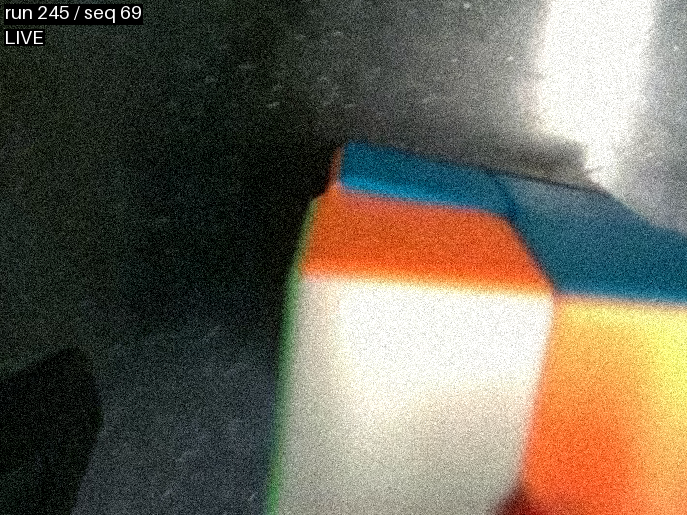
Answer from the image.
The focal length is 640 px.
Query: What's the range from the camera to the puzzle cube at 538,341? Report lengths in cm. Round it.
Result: 7 cm
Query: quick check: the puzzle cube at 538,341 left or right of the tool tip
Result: Right
